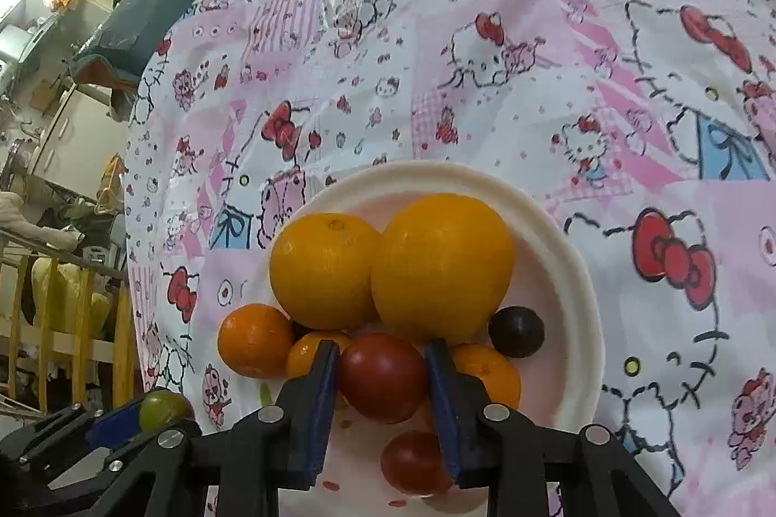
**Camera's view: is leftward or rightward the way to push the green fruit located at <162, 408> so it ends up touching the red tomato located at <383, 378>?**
rightward

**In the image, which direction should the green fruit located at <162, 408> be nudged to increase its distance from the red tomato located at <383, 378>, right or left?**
left

